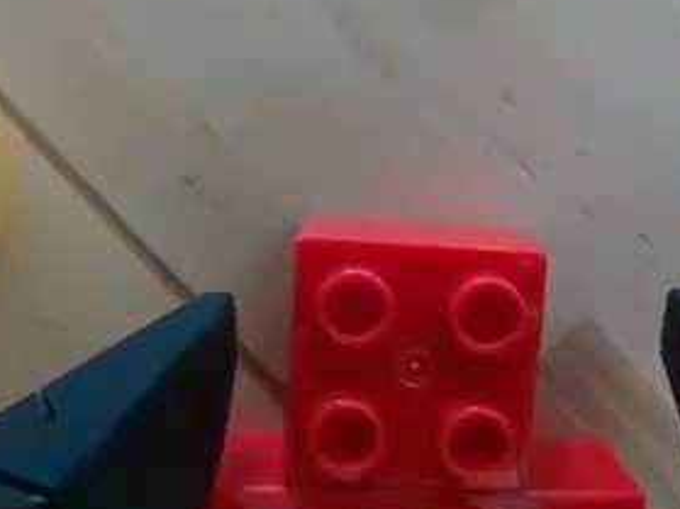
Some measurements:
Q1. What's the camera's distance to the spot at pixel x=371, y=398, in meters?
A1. 0.102 m

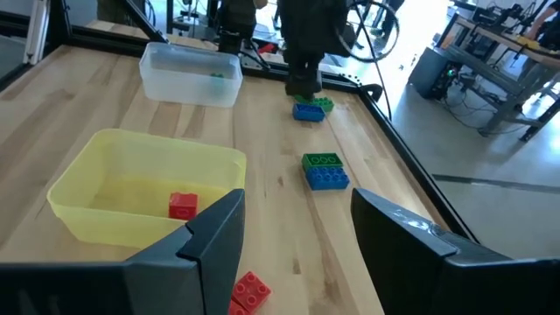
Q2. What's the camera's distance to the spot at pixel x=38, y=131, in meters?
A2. 0.408 m

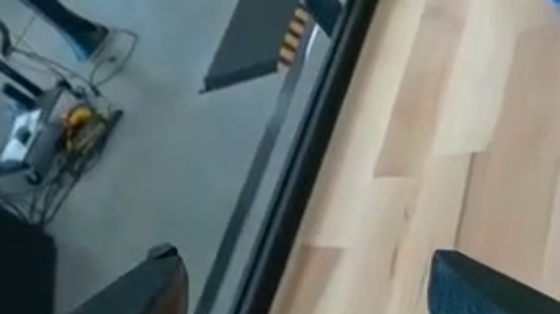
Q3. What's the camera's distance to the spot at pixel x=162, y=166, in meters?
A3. 2.362 m

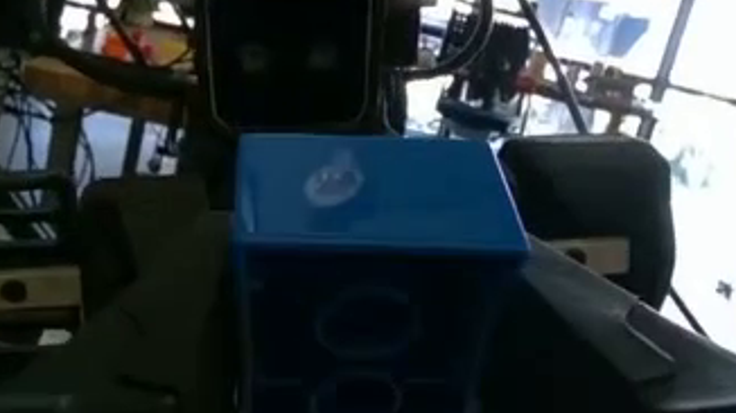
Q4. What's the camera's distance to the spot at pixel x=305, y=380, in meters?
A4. 0.091 m

